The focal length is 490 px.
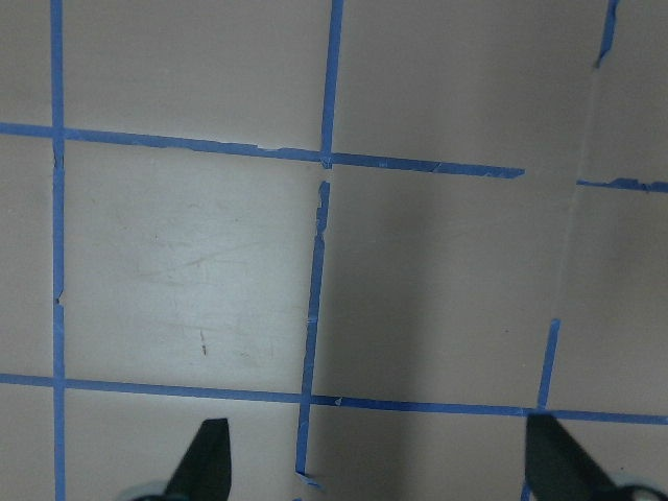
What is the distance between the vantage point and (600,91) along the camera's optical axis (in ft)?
1.429

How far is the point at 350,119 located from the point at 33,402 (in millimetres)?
406

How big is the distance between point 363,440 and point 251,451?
114mm

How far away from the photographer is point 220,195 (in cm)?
44.0

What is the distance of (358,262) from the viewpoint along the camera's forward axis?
45.8 centimetres

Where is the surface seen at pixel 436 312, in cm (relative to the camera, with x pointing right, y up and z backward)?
(9.1, -6.0, -47.2)

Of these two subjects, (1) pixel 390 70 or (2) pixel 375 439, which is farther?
(2) pixel 375 439

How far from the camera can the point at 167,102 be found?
421mm

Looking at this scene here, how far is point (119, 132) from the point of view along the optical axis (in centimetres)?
42.4

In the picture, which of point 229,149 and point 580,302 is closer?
point 229,149

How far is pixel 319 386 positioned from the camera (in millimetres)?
482

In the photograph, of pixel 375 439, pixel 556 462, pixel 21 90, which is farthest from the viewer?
pixel 375 439

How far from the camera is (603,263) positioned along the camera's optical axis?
0.469m

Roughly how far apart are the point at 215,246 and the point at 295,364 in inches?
5.43

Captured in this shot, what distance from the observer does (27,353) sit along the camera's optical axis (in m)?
0.462

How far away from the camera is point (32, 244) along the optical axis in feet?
1.446

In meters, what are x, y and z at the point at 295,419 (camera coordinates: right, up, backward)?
(-0.047, -0.168, -0.488)

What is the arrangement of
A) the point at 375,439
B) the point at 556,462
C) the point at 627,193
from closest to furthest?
the point at 556,462, the point at 627,193, the point at 375,439

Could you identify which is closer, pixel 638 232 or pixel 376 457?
pixel 638 232

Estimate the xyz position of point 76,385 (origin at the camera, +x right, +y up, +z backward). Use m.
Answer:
(-0.256, -0.130, -0.470)

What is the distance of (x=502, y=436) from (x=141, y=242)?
15.94 inches

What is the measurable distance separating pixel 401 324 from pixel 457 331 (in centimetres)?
5.6

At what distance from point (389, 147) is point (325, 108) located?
67 mm
